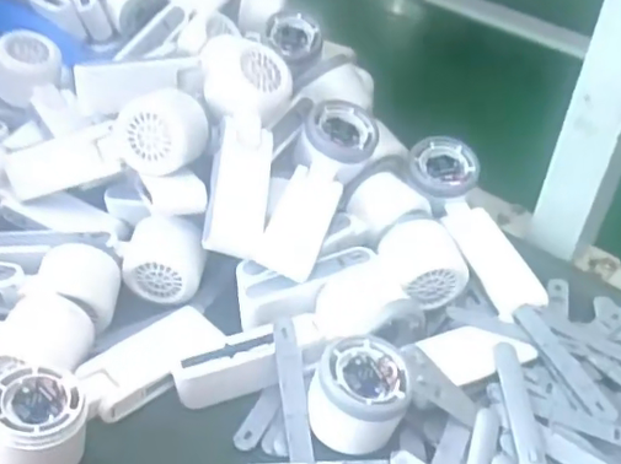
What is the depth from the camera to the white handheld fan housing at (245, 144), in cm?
53.4
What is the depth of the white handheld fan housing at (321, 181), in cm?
53.4
